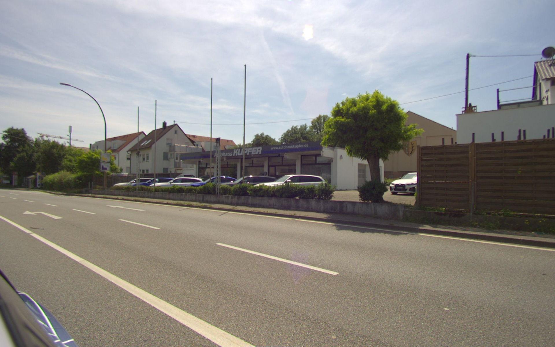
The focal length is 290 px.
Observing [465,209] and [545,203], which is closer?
[545,203]

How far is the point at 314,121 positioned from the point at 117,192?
181 ft

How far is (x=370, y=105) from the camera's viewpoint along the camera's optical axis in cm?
950

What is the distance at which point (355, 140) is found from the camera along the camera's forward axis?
10.3m

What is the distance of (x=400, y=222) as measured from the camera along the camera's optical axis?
27.1 ft

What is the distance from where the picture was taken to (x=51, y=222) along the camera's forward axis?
10219 millimetres

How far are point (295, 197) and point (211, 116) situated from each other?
8.13 meters

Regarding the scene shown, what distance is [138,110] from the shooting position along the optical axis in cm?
2400

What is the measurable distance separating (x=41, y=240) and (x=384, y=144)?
10.2 meters

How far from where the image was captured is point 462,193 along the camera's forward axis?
784 centimetres

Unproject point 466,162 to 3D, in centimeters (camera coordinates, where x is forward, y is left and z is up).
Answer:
(776, -522, 25)

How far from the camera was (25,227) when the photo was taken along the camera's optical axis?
9.19 m

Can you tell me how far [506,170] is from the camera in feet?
23.7

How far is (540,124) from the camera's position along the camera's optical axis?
1532cm

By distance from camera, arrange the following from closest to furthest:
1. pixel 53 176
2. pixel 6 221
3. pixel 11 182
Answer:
pixel 6 221
pixel 53 176
pixel 11 182

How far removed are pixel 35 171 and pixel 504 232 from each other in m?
79.5

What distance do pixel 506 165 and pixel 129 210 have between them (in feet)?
47.4

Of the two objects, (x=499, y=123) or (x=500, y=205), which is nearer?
(x=500, y=205)

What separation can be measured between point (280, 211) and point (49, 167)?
61754mm

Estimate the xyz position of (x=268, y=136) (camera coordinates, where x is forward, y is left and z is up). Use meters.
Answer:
(62.35, 1.06, 7.68)

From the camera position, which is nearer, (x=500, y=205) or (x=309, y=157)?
(x=500, y=205)

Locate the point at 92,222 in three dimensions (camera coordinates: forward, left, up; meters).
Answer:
(10.02, 6.28, -1.68)

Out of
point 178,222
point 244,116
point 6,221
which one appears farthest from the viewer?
point 244,116
